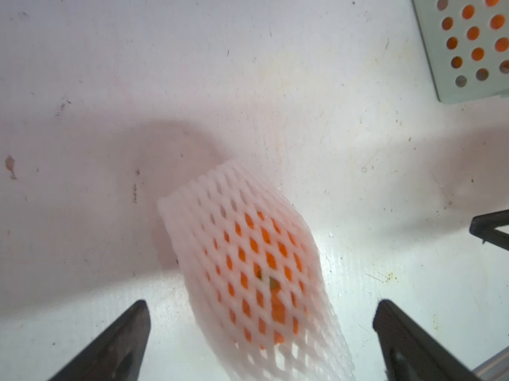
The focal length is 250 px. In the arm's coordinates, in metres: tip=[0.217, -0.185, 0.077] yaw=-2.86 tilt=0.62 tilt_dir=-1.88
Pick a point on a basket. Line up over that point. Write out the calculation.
Basket: at (486, 4)
Spot straight below the gripper: (224, 263)
Gap right in the image ≈ 0.169 m
Gap up in the image ≈ 0.162 m
Image right, in the arm's axes = (cos(yaw), sin(yaw)) = (cos(-2.86), sin(-2.86)) = (-0.961, -0.278)
Image up, in the arm's axes = (-sin(yaw), cos(yaw)) = (0.278, -0.961)
Move = gap right × image right + gap up × image up = 0.169 × (-0.961, -0.278) + 0.162 × (0.278, -0.961) = (-0.117, -0.203) m
Goal = tip + move = (0.217, -0.185) + (-0.117, -0.203) = (0.100, -0.388) m
Length of the move = √((-0.117)² + (-0.203)²) = 0.234 m
Lined up before the move (within 0.02 m)? 0.234 ≥ 0.02, so no
